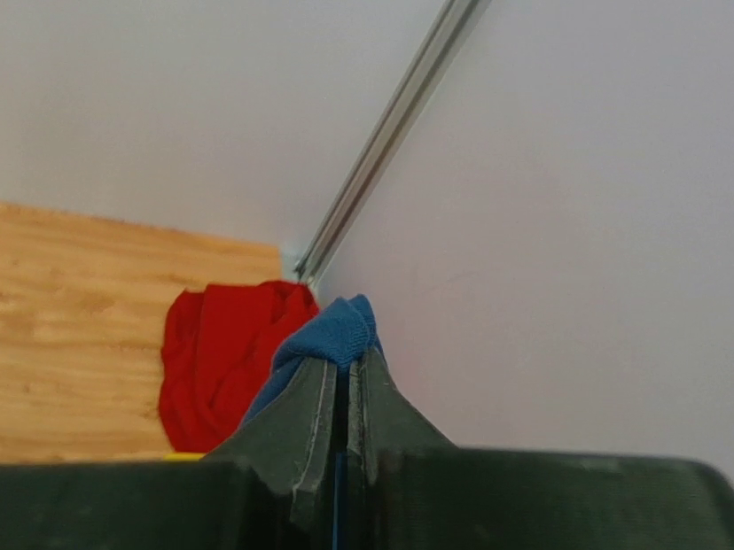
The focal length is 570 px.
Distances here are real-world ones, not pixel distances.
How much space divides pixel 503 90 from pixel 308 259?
1.391 feet

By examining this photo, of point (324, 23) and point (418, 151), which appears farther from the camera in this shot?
point (418, 151)

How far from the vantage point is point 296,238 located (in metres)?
0.858

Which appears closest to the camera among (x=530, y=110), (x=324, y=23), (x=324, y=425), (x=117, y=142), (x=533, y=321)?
(x=324, y=425)

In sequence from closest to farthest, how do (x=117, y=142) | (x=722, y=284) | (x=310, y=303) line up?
(x=722, y=284)
(x=117, y=142)
(x=310, y=303)

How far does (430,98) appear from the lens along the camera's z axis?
66.4 centimetres

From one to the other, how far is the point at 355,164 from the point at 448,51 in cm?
19.4

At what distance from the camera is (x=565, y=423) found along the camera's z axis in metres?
0.424

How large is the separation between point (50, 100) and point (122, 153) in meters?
0.097

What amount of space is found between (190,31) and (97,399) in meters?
0.403

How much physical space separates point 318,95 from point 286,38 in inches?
3.15

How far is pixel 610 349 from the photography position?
1.310ft

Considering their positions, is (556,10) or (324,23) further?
(324,23)

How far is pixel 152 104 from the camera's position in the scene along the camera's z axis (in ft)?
2.093

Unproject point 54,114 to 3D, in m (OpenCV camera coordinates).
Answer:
(-0.351, -0.180, 0.625)

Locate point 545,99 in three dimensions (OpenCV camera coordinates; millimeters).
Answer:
(151, -149, 495)

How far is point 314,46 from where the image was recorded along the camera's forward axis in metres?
0.620

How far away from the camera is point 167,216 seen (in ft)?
2.553

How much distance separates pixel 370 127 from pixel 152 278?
341mm

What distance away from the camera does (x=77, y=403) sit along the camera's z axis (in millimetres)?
594

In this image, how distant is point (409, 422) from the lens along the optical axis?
91 mm

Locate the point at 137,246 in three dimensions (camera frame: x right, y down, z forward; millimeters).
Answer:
(-308, -38, 754)

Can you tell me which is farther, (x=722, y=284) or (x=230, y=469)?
(x=722, y=284)
